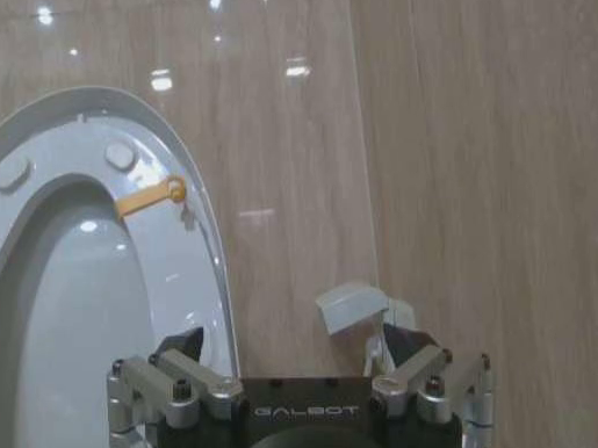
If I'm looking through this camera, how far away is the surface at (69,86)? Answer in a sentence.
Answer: I'd estimate 71.2 centimetres.
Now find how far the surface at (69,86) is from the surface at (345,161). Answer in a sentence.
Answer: It's about 55.8 centimetres.
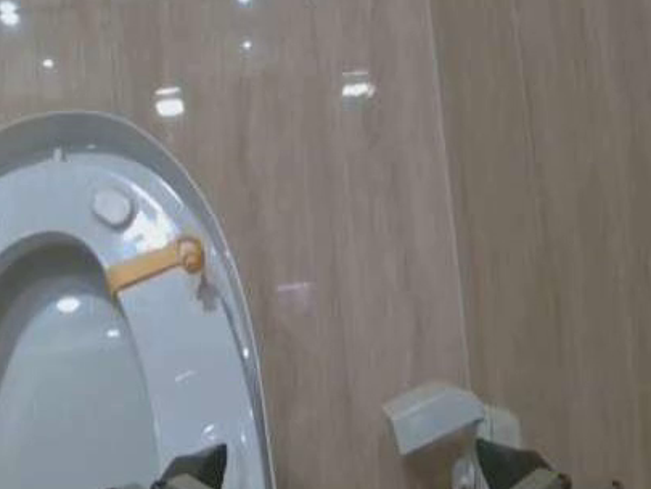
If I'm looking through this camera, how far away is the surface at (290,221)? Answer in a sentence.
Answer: I'd estimate 75.9 centimetres.
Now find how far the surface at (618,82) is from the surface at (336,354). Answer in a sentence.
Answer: It's about 42.9 centimetres.
